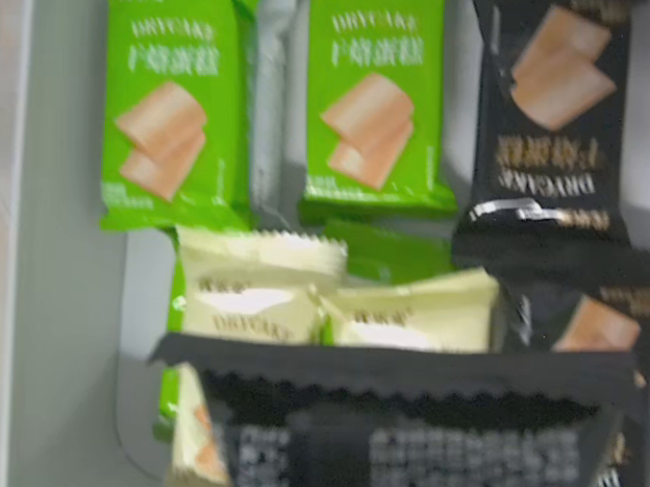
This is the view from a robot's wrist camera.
Question: Point (x=600, y=5) — depth?
Answer: From the viewpoint of this photo, point (x=600, y=5) is 173 millimeters away.

Question: For this image, determine the depth of point (x=573, y=280).
Answer: From the look of it, point (x=573, y=280) is 174 millimeters from the camera.

Question: Quick check: how far is point (x=93, y=16) from point (x=226, y=232)?
Answer: Point (x=93, y=16) and point (x=226, y=232) are 72 millimeters apart.

